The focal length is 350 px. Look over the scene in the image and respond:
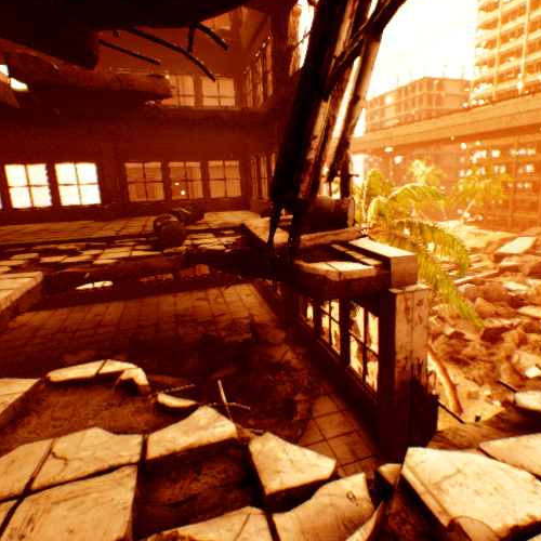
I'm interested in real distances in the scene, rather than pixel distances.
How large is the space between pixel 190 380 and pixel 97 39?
5.37 meters

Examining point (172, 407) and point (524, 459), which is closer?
point (524, 459)

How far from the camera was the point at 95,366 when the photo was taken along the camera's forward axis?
3.88 metres

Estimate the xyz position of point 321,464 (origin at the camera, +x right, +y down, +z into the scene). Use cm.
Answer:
(28, 101, 187)

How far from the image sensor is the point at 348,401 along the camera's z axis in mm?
6625

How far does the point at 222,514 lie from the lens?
1.77m

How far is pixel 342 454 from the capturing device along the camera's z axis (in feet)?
17.9

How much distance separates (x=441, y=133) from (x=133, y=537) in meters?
58.5

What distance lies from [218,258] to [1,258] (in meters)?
4.23

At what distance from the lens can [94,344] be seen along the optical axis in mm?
9789

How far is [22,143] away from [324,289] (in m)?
11.7

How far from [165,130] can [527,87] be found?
225 feet

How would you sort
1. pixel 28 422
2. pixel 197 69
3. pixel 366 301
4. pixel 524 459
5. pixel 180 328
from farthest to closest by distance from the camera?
pixel 197 69 → pixel 180 328 → pixel 366 301 → pixel 28 422 → pixel 524 459

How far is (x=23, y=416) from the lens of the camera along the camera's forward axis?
3149 millimetres

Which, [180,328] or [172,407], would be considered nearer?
[172,407]

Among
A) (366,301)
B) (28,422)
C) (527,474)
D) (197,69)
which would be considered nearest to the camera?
(527,474)

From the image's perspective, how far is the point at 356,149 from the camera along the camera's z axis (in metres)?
69.8

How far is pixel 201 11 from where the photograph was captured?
1.65 metres

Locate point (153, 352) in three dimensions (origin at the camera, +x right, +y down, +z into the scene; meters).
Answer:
(-2.39, 1.65, 7.47)

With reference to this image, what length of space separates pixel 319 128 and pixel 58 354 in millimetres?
10043

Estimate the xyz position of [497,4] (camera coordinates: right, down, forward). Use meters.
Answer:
(37.82, -44.32, 52.26)

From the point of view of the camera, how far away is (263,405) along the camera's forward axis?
6356 millimetres
